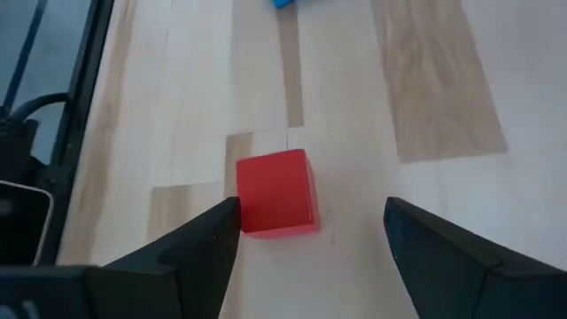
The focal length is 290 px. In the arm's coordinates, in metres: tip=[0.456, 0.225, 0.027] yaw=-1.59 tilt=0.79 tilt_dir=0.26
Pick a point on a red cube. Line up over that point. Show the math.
Red cube: pixel (276, 192)
Where the gripper would land: (315, 210)
Gap right in the image ~ -0.013 m
Gap up in the image ~ 0.007 m
Image right, in the arm's axes = (cos(yaw), sin(yaw)) = (cos(-1.59), sin(-1.59)) = (-0.019, -1.000)
Image up, in the arm's axes = (-sin(yaw), cos(yaw)) = (1.000, -0.019)
Move = gap right * image right + gap up * image up = -0.013 * (-0.019, -1.000) + 0.007 * (1.000, -0.019) = (0.007, 0.013) m
New position = tip + move = (0.456, 0.225) + (0.007, 0.013) = (0.463, 0.238) m
Length of the move = sqrt(0.007**2 + 0.013**2) = 0.015 m
Lined up before the move (within 0.02 m)? 0.015 < 0.02, so yes
